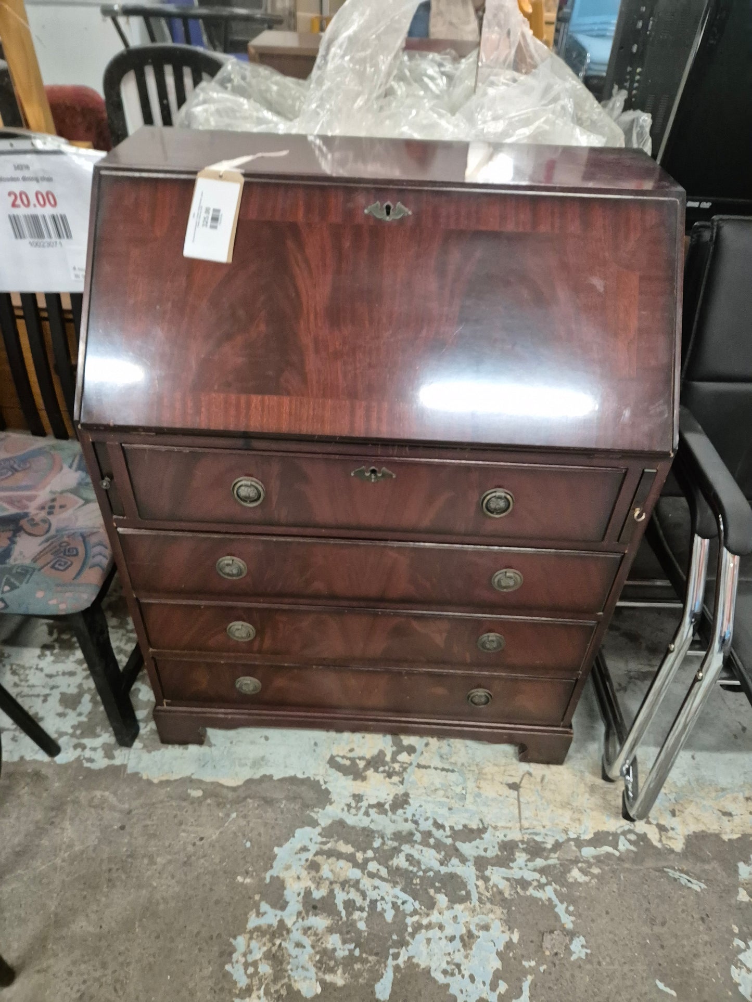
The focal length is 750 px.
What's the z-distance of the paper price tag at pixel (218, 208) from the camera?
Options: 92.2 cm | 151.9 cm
92.2 cm
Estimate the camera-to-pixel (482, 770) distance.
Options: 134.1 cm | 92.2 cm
134.1 cm
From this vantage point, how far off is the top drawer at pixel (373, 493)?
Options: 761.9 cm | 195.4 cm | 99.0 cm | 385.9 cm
99.0 cm
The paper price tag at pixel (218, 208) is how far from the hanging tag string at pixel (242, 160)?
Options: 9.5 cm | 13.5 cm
9.5 cm
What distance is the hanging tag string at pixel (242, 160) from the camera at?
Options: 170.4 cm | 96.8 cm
96.8 cm
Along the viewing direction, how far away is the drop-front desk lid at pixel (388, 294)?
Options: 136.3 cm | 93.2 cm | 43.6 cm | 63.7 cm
93.2 cm
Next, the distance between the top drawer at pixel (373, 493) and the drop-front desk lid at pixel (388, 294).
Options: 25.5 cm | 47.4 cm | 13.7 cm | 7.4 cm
25.5 cm
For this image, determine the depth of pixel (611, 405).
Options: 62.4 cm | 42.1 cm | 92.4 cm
92.4 cm
